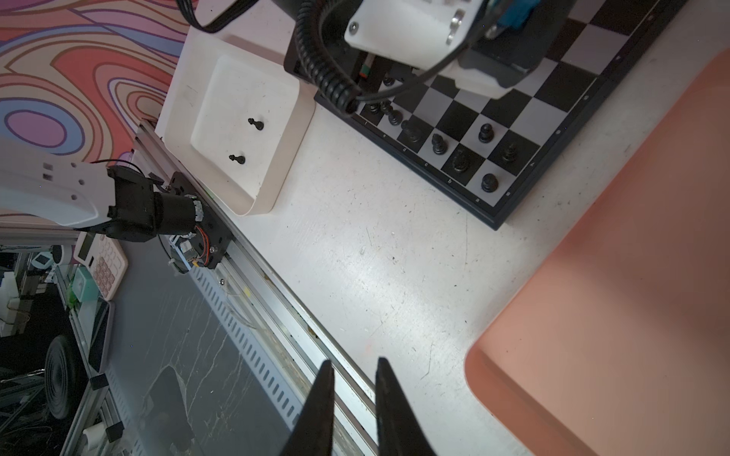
How far sideways must you move the gripper to be aligned with the black-and-grey checkered chessboard at (538, 116)? Measure in inches. Reply in plain English.

Seen from the wrist camera, the black-and-grey checkered chessboard at (538, 116) is offset from the fingertips by 6.0 inches right.

How far sideways must you move the gripper to be aligned with the black pawn at (485, 132)? Measure in inches. Reply in plain English.

Seen from the wrist camera, the black pawn at (485, 132) is offset from the fingertips by 4.6 inches right.

If the end effector travels 4 inches straight along where it's pointed, does it stop short of the black pawn at (485, 132)? Yes or no?

Yes

In the robot's wrist image, does the tool tip move up or down to aim at the black pawn at (485, 132)? Reply in plain English.

Seen from the hand camera, aiming at the black pawn at (485, 132) calls for a shift up.

Distance from the jaw tips to the black-and-grey checkered chessboard at (538, 116) along the approach axis? Measure in inches. Reply in plain English.

For the fingertips to be even with the black-and-grey checkered chessboard at (538, 116), the arm must advance 6.1 inches.

